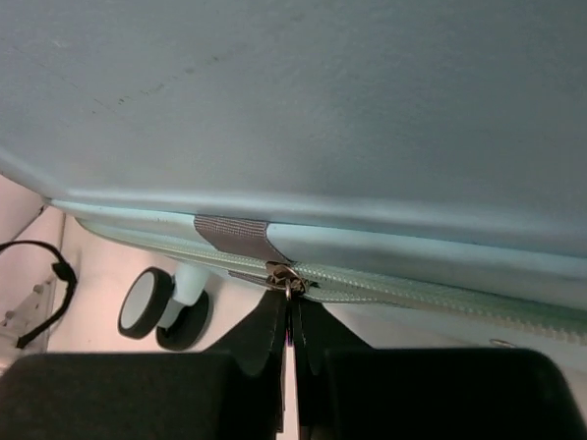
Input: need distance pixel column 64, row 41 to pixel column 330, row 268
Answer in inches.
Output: About 2.9 inches.
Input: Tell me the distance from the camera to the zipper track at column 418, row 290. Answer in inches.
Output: About 3.4 inches.
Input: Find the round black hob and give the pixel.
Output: This photo doesn't show any round black hob.
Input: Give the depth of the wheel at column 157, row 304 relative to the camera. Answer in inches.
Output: About 10.9 inches.
